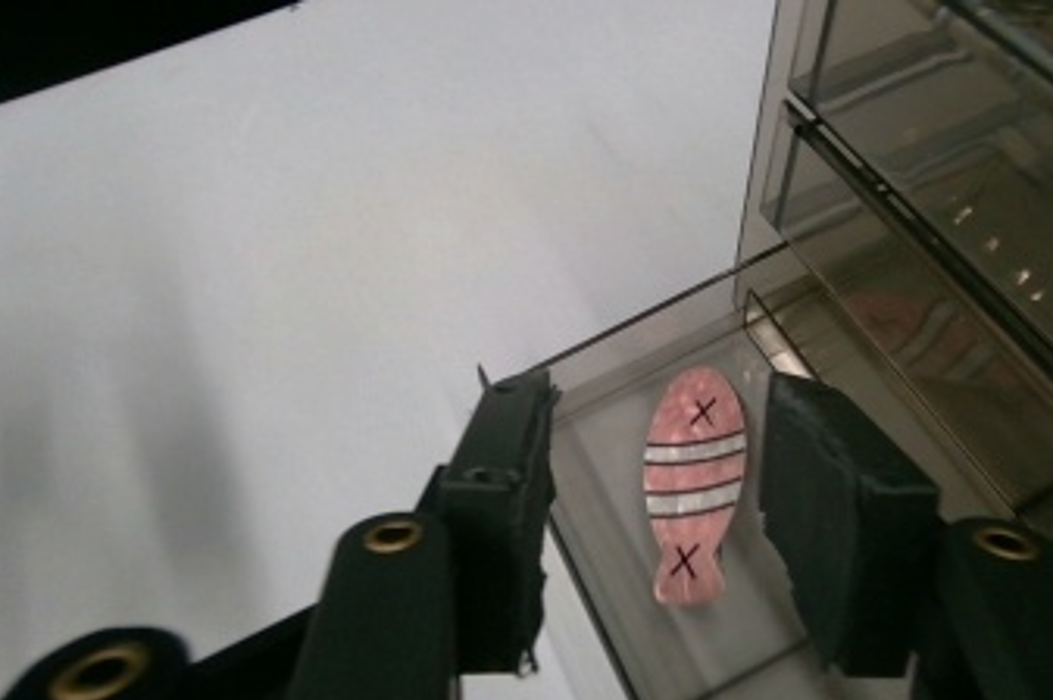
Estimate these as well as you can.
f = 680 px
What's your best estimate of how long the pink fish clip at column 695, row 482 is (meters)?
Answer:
Roughly 0.057 meters.
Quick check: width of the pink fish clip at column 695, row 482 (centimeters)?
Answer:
Something like 2.2 centimeters.
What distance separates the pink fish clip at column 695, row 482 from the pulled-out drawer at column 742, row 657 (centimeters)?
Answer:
I get 3.8 centimeters.
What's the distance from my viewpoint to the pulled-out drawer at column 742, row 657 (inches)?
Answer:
It's 5.7 inches away.
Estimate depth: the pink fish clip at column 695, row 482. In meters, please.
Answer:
0.155 meters, roughly.
